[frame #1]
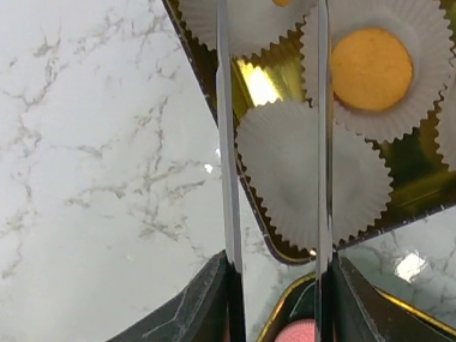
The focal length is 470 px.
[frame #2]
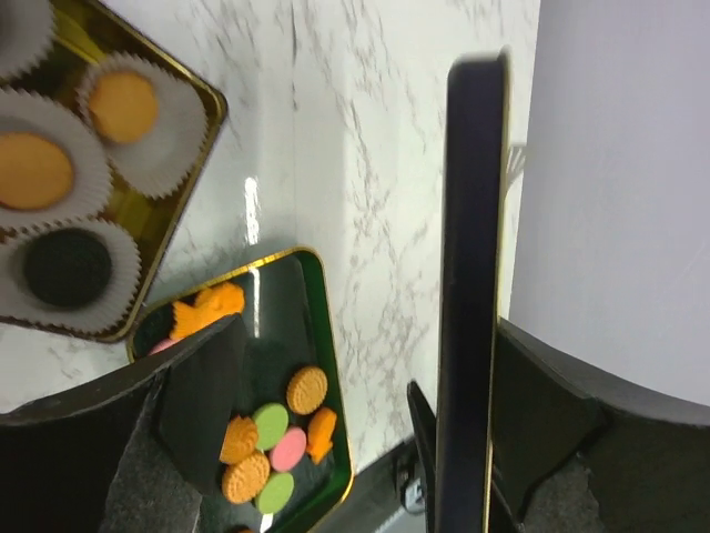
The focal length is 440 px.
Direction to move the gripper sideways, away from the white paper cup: right.
